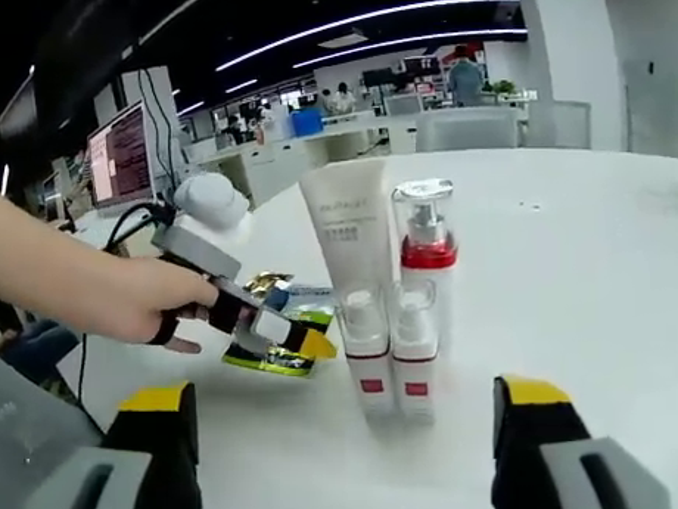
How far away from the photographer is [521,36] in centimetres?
373.7

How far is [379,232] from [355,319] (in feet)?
0.20

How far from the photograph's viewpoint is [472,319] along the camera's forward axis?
298mm

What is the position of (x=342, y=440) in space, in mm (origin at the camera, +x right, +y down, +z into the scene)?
(2, 146, 212)

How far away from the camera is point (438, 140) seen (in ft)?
3.79

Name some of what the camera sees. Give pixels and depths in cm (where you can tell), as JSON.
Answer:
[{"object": "sachets", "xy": [261, 359]}, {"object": "monitor", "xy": [117, 160], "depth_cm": 58.2}, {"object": "red collar", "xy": [425, 253], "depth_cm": 18.9}, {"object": "white tube", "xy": [348, 229], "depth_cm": 20.8}]

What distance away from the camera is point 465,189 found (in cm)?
64.2

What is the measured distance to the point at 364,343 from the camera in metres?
0.18

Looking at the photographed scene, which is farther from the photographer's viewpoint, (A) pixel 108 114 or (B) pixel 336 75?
(B) pixel 336 75

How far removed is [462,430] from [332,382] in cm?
12.5

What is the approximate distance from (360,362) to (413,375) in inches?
1.36

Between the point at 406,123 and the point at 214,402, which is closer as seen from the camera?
the point at 214,402

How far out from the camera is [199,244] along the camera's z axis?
0.22 metres

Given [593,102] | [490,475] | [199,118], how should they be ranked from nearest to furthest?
[490,475] → [593,102] → [199,118]

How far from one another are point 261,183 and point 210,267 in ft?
9.41

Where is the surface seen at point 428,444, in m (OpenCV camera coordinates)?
(0.065, 0.142, 0.192)

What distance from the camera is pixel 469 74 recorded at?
3.11 metres

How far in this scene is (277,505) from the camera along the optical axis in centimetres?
16.6
